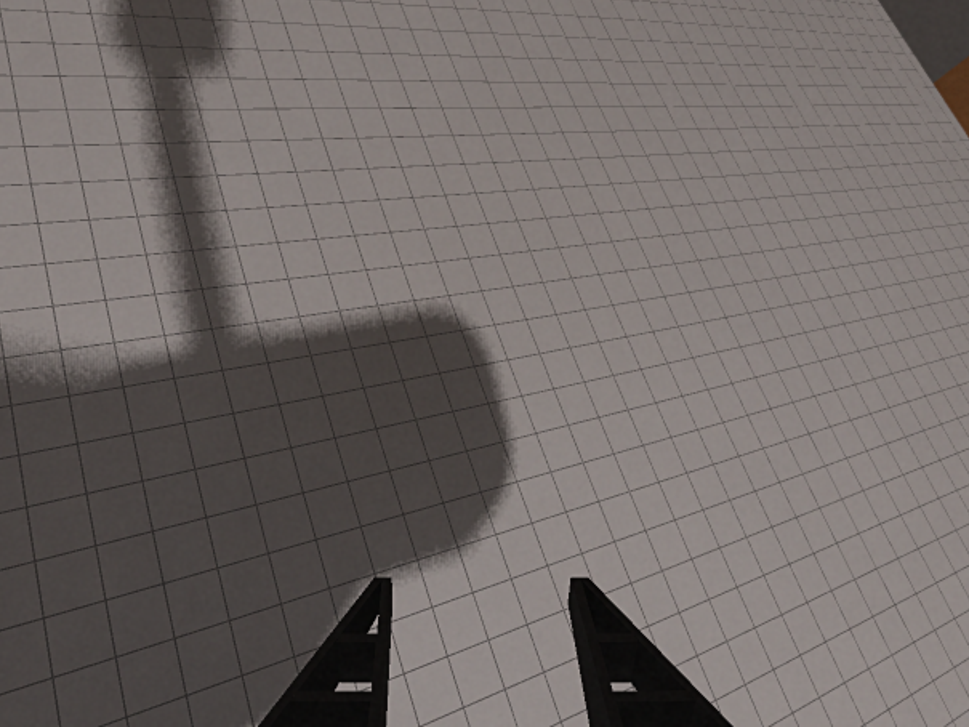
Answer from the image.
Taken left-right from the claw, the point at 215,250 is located 0.085 metres to the left.
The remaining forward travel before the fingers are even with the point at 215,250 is 0.129 metres.
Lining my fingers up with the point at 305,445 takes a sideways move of 0.051 metres to the left.
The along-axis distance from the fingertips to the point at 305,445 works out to 0.083 metres.
